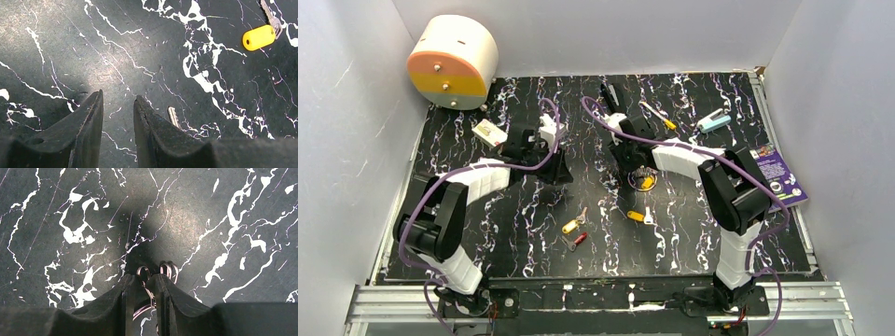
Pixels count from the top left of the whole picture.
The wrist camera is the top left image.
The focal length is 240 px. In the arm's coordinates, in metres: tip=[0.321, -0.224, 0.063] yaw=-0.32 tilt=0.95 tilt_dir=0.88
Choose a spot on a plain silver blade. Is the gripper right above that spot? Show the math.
Plain silver blade: at (173, 116)
Going straight down, the gripper lands at: (91, 91)
Error right in the picture ≈ 0.081 m
Error up in the picture ≈ -0.027 m
Picture right, in the arm's axes = (cos(yaw), sin(yaw)) = (cos(-0.32), sin(-0.32)) = (0.949, -0.315)
Picture up, in the arm's axes = (-sin(yaw), cos(yaw)) = (0.315, 0.949)
Move = error right × picture right + error up × picture up = 0.081 × (0.949, -0.315) + (-0.027) × (0.315, 0.949) = (0.068, -0.051) m
New position = tip + move = (0.321, -0.224) + (0.068, -0.051) = (0.389, -0.275) m
Distance to move = √(0.068² + (-0.051)²) = 0.085 m
Lined up (within 0.02 m)? 0.085 ≥ 0.02, so no
